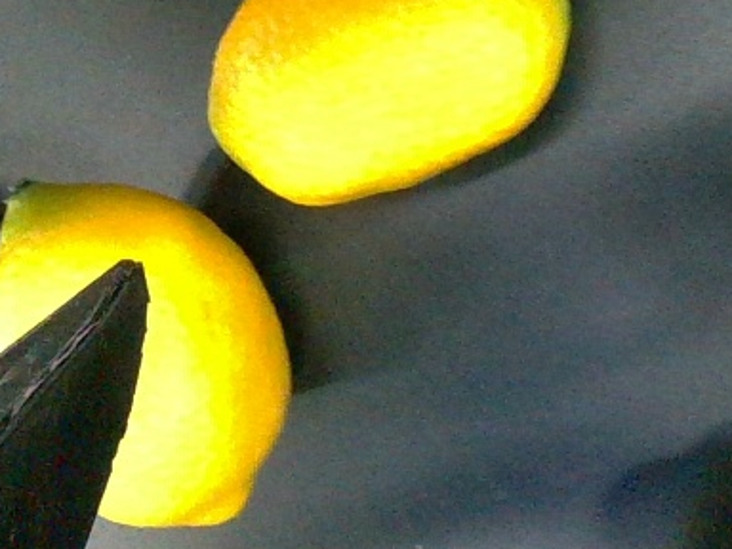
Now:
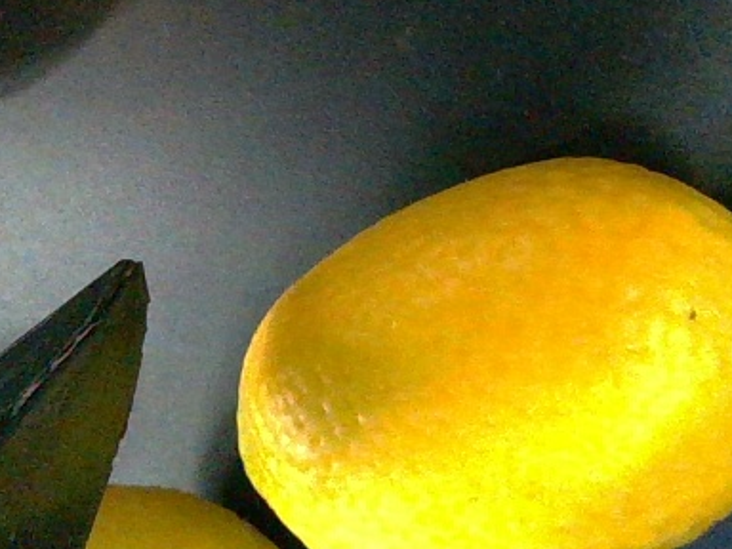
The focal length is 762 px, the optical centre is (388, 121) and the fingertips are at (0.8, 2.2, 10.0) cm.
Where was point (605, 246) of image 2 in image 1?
out of view
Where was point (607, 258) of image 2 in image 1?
out of view
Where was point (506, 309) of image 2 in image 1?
out of view
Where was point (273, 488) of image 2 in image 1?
[225, 119]
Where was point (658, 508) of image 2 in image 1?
[463, 96]
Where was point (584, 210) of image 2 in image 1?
out of view
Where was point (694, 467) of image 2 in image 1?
[486, 75]
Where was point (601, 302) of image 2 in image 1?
out of view
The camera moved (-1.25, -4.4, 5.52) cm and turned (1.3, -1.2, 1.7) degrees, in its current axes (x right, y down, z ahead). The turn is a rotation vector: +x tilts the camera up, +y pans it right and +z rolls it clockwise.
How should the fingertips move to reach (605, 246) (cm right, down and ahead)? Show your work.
Match in image 1: out of view, so can't triangulate
Estimated depth ~ 8.8 cm
Right of the camera = (x - centre x) * depth / focal length = (605 - 388) * 8.8 / 762 = 2.5 cm
Down from the camera = (y - centre y) * depth / focal length = (246 - 121) * 8.8 / 762 = 1.4 cm
From the fingertips = (right, down, depth) - fingertips = (2.5, 1.4, 8.8) - (0.8, 2.2, 10.0) = (1.7, -0.8, -1.2) cm
Is that point where the fingertips would close? maybe
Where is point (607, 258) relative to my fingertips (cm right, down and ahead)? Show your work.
Match in image 1: out of view, so can't triangulate
Estimated depth ~ 8.7 cm
Right of the camera = (x - centre x) * depth / focal length = (607 - 388) * 8.7 / 762 = 2.5 cm
Down from the camera = (y - centre y) * depth / focal length = (258 - 121) * 8.7 / 762 = 1.6 cm
From the fingertips = (right, down, depth) - fingertips = (2.5, 1.6, 8.7) - (0.8, 2.2, 10.0) = (1.7, -0.6, -1.3) cm
Is that point where the fingertips would close? maybe
